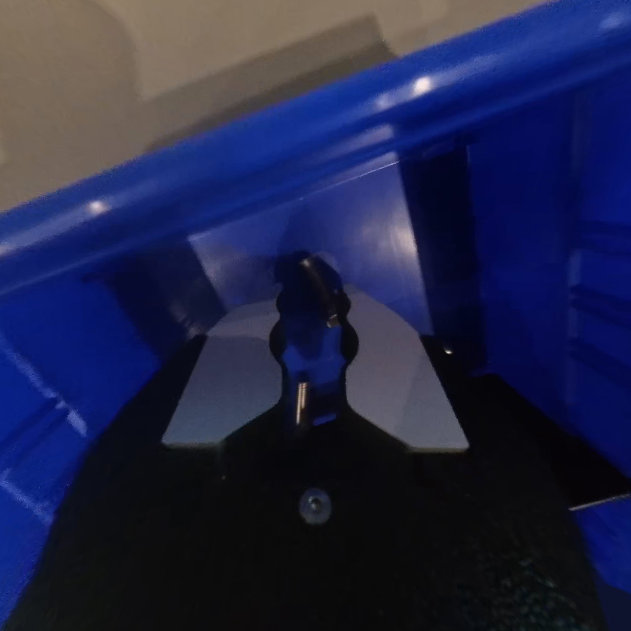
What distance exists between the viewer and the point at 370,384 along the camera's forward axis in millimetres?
78

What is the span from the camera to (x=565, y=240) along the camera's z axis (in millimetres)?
97

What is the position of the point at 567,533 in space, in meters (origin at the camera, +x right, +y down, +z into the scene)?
(0.044, 0.038, 0.051)

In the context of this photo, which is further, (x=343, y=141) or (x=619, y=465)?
(x=619, y=465)

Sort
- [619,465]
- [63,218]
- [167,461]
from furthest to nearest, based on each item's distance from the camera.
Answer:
[619,465] > [167,461] > [63,218]

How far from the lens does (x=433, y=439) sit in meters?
0.066

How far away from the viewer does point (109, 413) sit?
0.419 ft

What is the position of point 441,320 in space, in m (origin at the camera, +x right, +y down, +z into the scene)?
(0.071, 0.002, 0.161)

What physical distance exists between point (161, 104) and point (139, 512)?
0.141 metres

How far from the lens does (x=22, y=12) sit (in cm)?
10.0

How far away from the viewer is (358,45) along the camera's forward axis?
11.0 cm

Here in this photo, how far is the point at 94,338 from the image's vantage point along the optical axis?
0.127 meters

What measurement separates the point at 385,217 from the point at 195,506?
13.0cm

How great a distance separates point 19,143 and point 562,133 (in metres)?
0.202

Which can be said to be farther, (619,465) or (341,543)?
(619,465)

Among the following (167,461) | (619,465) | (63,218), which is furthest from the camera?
(619,465)

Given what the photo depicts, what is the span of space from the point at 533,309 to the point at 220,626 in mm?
143

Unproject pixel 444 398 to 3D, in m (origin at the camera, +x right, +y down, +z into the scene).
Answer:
(0.033, 0.021, 0.075)

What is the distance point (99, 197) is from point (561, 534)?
9.1 cm

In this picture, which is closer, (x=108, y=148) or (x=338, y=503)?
(x=338, y=503)

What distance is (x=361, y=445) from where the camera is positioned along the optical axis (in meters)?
0.073

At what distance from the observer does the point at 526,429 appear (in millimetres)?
141

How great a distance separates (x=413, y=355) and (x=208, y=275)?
4.17 inches
